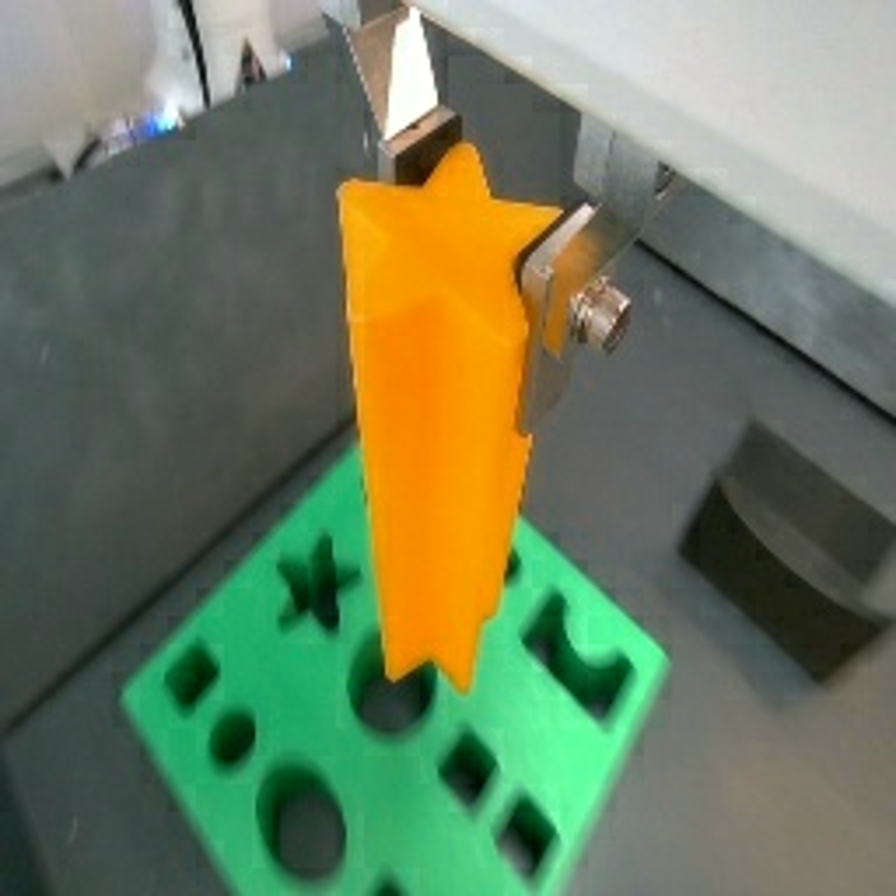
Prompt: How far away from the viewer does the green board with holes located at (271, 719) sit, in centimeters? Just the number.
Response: 31.6

